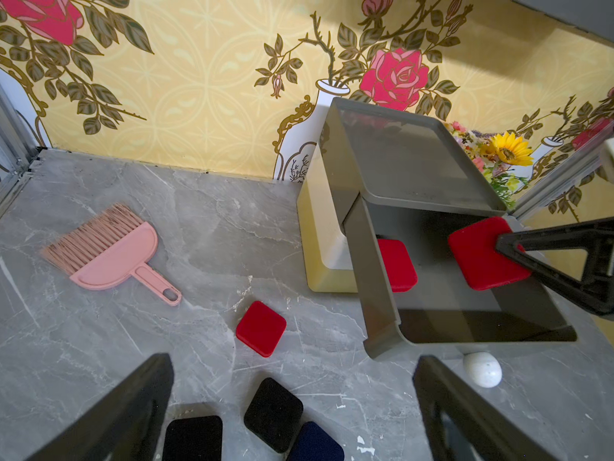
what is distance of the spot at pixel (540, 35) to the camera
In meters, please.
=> 0.453 m
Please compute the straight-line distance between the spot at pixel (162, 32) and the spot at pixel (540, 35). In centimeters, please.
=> 61.1 cm
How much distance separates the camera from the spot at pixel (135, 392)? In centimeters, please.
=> 7.7 cm
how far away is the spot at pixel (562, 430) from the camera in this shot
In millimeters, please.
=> 432 mm
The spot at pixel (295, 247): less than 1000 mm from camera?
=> Yes
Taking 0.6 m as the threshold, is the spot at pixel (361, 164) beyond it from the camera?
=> No
